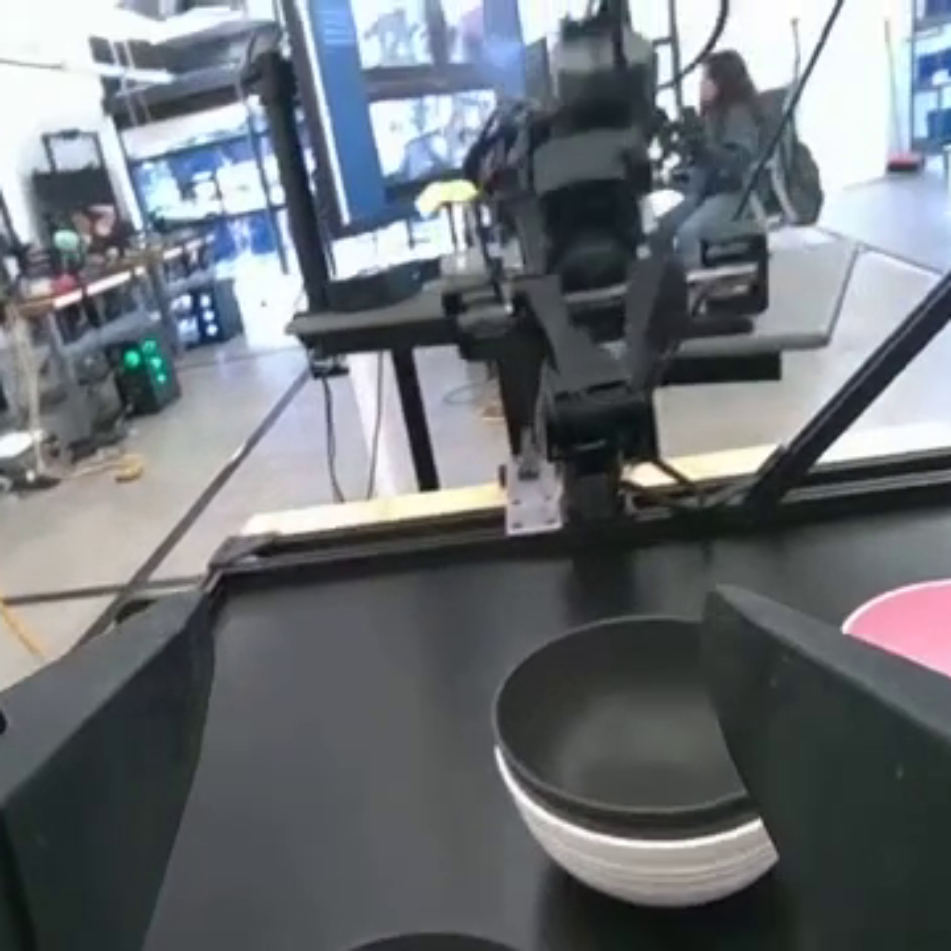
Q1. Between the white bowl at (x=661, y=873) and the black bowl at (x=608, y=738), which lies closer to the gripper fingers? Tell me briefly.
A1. closer: the white bowl

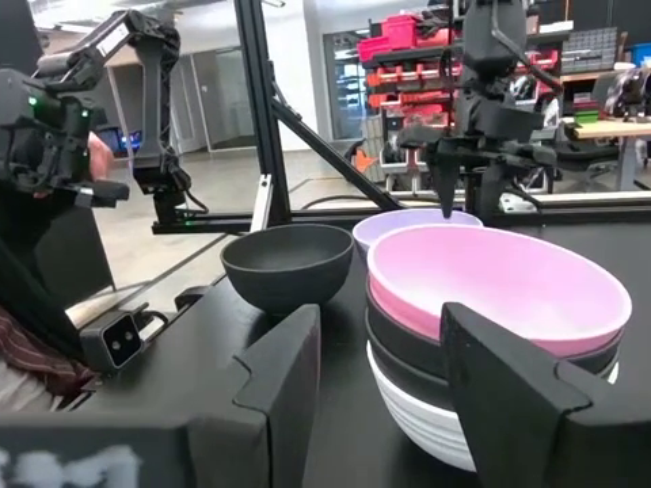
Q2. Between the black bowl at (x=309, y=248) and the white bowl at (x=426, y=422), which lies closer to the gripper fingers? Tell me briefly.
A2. closer: the white bowl

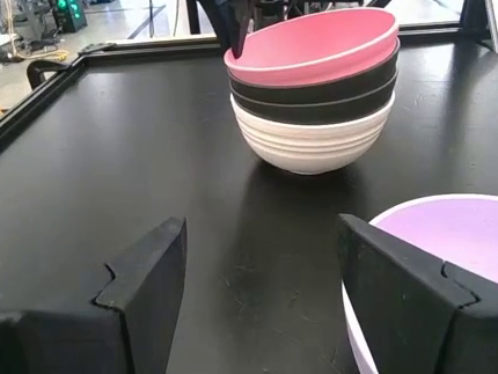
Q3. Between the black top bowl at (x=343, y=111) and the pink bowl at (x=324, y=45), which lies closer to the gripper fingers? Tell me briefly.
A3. closer: the black top bowl

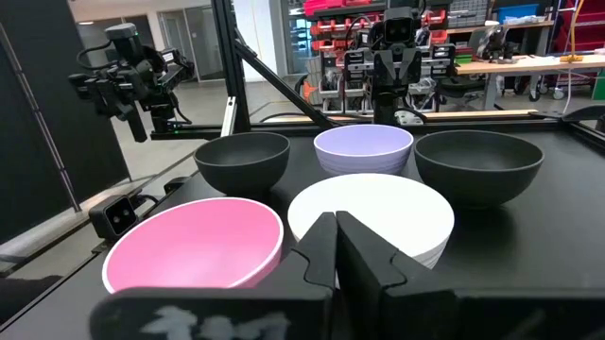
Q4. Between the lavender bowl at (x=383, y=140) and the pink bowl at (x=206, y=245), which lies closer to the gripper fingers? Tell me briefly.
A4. closer: the pink bowl

